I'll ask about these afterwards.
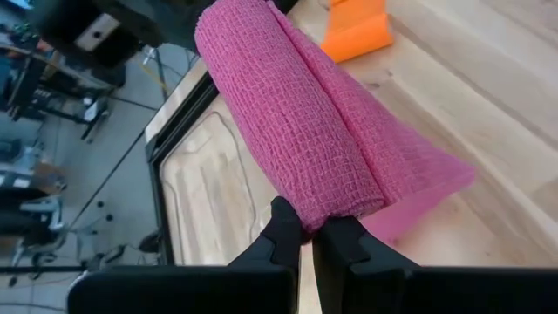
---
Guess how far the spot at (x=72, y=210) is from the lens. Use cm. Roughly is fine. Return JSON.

{"estimate_cm": 389}

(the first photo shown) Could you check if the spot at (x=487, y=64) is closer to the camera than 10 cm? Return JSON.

{"estimate": false}

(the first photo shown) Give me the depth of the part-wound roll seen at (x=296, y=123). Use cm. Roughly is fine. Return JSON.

{"estimate_cm": 10}

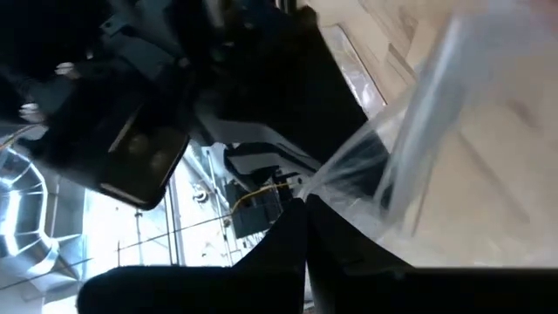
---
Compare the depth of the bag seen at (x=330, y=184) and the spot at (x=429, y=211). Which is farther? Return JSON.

{"estimate": "spot at (x=429, y=211)"}

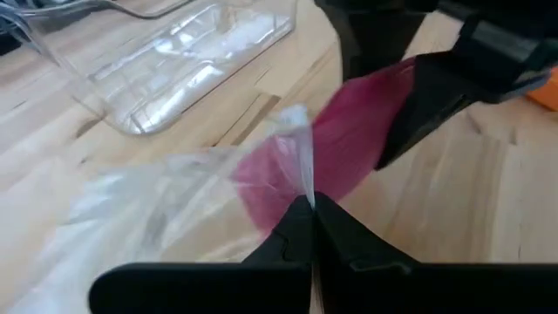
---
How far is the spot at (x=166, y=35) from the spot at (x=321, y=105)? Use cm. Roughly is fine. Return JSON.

{"estimate_cm": 23}

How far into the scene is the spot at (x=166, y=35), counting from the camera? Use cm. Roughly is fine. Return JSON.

{"estimate_cm": 35}

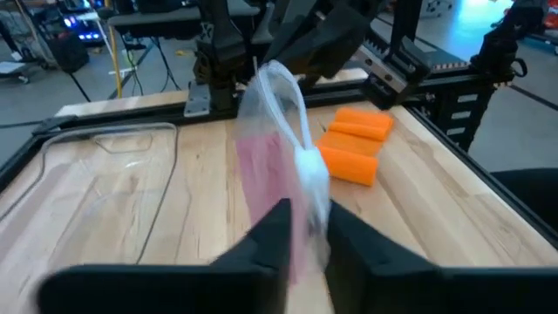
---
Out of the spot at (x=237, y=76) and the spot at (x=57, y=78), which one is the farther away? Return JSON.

{"estimate": "spot at (x=57, y=78)"}

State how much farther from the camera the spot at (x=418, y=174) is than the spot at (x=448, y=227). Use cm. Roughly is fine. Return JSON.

{"estimate_cm": 8}

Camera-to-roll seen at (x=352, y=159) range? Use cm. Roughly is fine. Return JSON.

{"estimate_cm": 40}

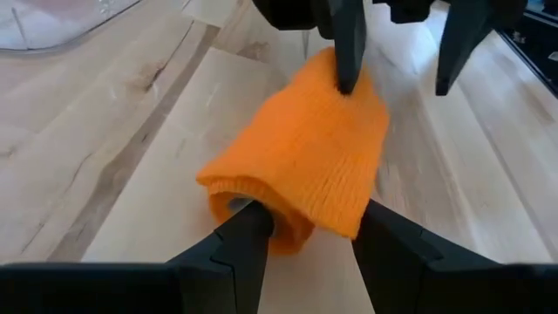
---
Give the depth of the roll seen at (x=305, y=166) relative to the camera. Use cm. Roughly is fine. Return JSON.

{"estimate_cm": 9}

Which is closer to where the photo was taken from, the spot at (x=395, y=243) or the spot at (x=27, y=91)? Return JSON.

{"estimate": "spot at (x=395, y=243)"}

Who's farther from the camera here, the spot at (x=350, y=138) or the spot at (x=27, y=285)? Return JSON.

{"estimate": "spot at (x=350, y=138)"}

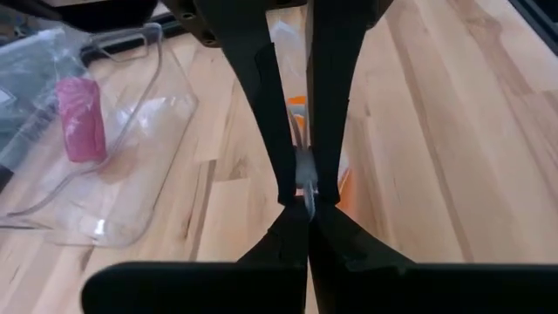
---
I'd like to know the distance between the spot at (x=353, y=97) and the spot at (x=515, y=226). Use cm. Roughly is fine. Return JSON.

{"estimate_cm": 20}

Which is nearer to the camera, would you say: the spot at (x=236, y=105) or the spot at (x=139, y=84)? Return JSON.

{"estimate": "spot at (x=236, y=105)"}

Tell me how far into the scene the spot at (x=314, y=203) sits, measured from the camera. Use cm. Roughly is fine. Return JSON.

{"estimate_cm": 9}

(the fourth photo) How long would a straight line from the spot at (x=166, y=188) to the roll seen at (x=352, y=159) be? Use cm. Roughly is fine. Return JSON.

{"estimate_cm": 28}

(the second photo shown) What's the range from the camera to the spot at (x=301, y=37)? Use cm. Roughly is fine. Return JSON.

{"estimate_cm": 11}

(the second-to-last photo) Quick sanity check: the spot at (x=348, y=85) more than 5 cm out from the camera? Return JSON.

{"estimate": true}

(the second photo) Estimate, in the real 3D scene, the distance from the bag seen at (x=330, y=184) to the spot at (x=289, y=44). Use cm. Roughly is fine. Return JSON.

{"estimate_cm": 6}

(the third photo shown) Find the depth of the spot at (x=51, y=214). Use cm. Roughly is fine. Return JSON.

{"estimate_cm": 19}

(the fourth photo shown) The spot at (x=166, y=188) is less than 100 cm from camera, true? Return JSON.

{"estimate": true}

